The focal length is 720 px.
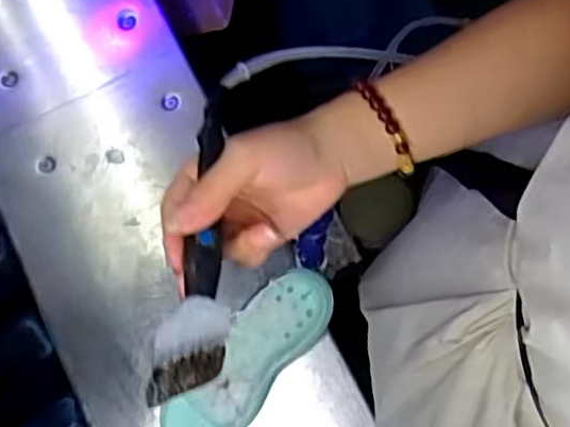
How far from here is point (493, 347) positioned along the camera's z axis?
444mm

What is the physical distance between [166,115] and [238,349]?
26.0 cm

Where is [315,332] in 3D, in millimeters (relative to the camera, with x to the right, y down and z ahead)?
(28, 110, 657)

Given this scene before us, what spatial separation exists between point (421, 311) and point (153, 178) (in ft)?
1.095

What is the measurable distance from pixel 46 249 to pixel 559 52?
1.727ft

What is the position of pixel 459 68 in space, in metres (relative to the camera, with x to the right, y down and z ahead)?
(0.099, -0.082, 0.400)

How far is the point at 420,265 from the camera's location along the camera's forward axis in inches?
21.66

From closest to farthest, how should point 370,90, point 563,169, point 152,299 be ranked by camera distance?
1. point 563,169
2. point 370,90
3. point 152,299

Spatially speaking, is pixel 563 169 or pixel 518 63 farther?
pixel 518 63

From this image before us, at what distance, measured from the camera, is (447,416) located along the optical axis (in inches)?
18.69

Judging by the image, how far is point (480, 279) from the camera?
1.531 ft

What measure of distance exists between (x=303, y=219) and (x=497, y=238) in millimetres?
136

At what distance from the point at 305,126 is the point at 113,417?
407mm

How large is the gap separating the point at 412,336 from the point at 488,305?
0.076m

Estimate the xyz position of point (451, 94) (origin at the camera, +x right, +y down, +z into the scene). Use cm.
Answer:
(9.5, -6.8, 40.5)

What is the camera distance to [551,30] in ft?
1.273

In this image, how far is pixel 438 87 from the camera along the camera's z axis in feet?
1.324

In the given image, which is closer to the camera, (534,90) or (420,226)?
(534,90)

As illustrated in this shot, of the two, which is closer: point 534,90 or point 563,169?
point 563,169

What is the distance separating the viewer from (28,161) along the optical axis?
0.748 m

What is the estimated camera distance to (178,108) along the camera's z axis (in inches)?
29.64

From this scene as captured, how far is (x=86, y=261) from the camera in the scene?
714 mm

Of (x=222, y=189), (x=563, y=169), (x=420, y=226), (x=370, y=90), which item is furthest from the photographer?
(x=420, y=226)
